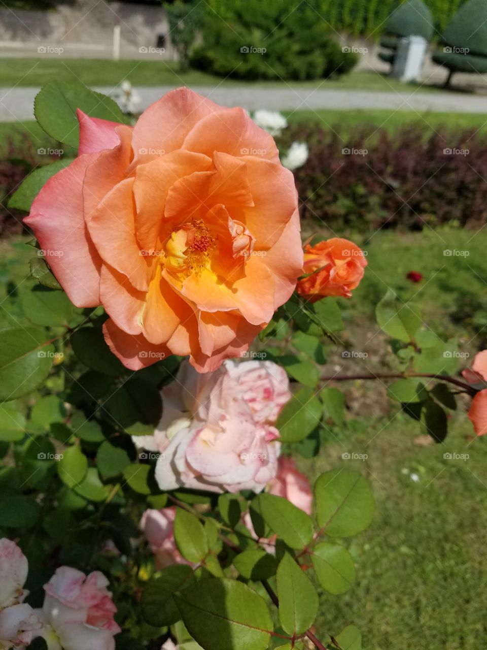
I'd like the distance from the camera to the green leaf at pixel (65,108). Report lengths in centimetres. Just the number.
32.7
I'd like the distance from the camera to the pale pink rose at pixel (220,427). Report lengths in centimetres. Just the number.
33.9
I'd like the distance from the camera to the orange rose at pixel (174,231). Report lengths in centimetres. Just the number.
28.2
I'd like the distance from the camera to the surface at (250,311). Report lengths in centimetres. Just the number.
27.6
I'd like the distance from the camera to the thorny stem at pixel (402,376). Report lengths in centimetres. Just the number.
40.7
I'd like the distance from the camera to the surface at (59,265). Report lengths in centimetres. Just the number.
25.4
